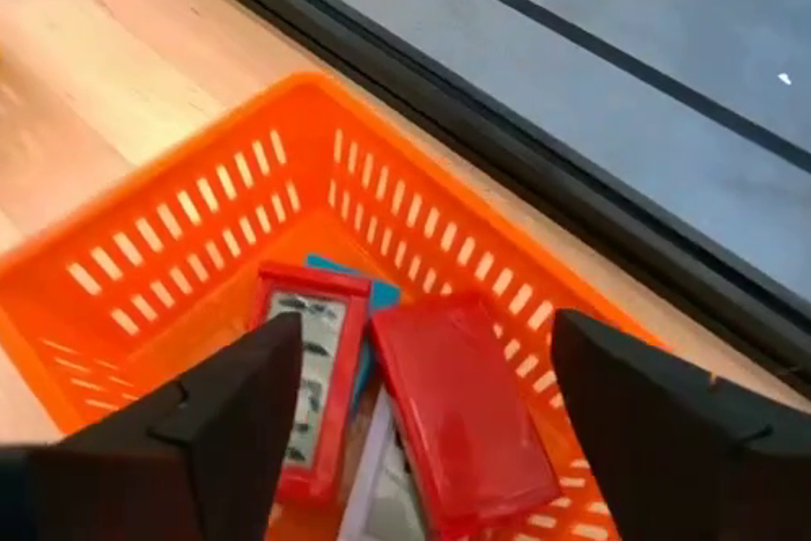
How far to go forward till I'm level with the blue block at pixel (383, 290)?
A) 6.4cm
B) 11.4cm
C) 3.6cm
A) 6.4cm
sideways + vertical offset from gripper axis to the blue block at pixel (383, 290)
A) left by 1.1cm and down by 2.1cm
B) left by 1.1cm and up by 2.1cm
A) left by 1.1cm and down by 2.1cm
